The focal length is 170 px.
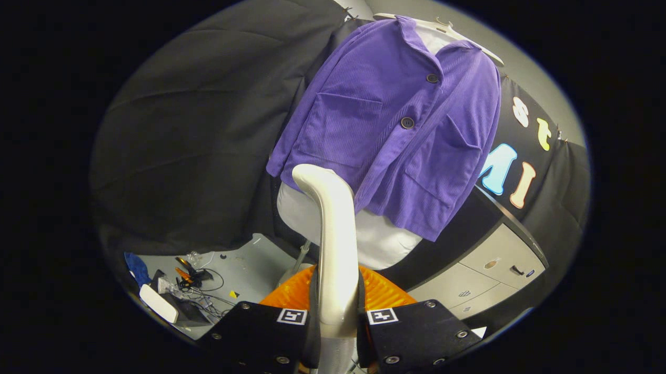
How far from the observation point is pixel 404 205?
261 mm

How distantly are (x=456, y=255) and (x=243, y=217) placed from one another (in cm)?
107.4

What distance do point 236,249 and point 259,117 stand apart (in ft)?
3.525

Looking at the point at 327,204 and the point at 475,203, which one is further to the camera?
the point at 475,203

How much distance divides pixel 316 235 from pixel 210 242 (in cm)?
97.3

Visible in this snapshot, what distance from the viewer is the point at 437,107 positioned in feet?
0.700

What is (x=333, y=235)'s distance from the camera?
122mm

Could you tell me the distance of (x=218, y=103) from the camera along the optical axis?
0.534 m

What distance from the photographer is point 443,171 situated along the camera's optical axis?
0.826 ft

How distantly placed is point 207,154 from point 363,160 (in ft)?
2.413

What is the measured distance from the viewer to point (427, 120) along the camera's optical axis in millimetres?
222

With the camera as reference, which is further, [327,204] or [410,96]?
[410,96]

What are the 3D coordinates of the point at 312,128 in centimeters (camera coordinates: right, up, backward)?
(-3.8, 12.3, -30.1)

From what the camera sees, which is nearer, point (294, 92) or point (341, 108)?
point (341, 108)

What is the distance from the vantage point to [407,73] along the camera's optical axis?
0.222 m

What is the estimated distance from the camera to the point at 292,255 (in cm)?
124.7

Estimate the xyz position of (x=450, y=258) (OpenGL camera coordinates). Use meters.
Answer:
(0.278, -0.193, -0.306)

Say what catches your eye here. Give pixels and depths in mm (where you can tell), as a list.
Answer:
- white garment steamer [332,243]: 118 mm
- purple corduroy jacket [395,128]: 242 mm
- white rounded form [380,239]: 303 mm
- white hanger [442,29]
- blue cloth [137,268]
